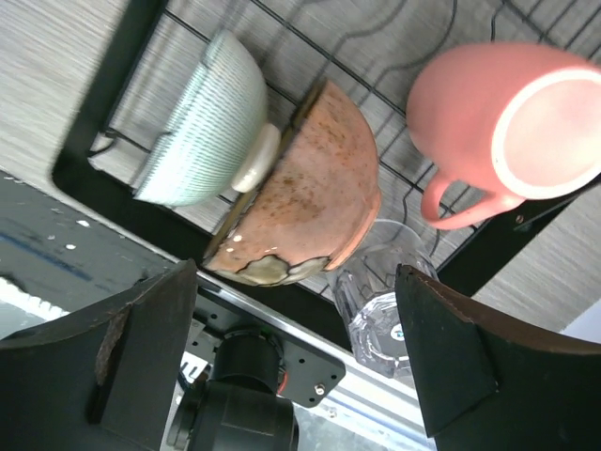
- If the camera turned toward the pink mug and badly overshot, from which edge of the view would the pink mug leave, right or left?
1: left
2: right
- 1
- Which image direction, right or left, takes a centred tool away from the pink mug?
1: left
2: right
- 1
